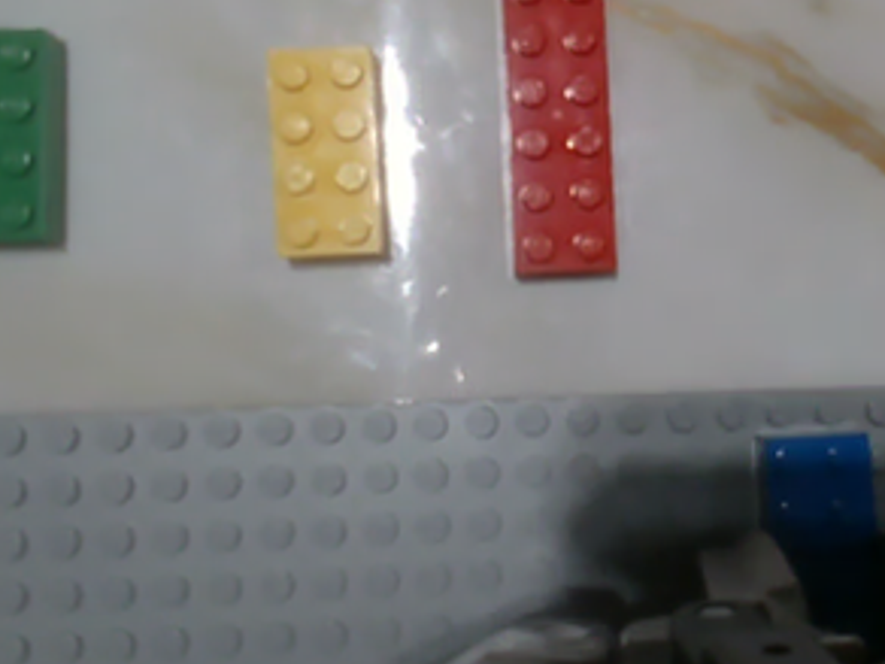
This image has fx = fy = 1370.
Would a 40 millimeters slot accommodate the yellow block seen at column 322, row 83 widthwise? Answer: yes
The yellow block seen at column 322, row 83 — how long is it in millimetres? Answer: around 32 millimeters
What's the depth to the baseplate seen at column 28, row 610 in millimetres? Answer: around 209 millimeters
